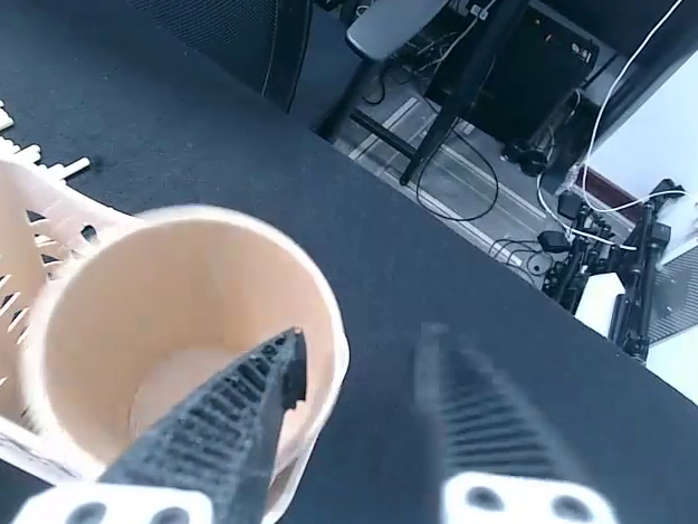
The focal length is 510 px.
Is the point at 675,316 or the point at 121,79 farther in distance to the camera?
the point at 675,316

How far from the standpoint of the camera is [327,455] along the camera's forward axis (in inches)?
12.35

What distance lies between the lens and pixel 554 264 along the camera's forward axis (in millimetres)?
1433

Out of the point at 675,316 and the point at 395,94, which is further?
the point at 395,94

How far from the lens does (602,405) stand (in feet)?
1.284

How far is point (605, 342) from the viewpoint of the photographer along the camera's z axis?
0.423 metres

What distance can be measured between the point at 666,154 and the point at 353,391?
5.049 ft

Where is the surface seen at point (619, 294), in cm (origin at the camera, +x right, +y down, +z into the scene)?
(64.5, 7.7, 122.5)

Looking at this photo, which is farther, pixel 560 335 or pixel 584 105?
pixel 584 105

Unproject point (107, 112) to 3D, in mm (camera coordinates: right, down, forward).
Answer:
(-186, -115, 388)

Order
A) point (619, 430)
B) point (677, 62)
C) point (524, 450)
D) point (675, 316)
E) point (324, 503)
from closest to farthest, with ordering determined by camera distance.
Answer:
1. point (524, 450)
2. point (324, 503)
3. point (619, 430)
4. point (675, 316)
5. point (677, 62)

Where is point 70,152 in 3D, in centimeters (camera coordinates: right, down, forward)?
(-19.9, -7.8, 36.2)

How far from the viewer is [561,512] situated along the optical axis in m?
0.075

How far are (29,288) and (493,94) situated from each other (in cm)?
163.2

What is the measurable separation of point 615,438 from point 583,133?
150.3cm

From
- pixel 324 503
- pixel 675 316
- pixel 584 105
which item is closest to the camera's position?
pixel 324 503

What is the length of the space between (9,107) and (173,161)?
120 millimetres

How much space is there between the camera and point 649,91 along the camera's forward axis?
4.707 ft

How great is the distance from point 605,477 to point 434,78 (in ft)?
5.096

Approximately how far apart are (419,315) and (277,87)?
424mm

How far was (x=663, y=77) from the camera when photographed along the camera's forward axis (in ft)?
4.566

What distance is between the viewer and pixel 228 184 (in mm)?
390

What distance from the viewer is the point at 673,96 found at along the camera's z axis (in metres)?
1.412
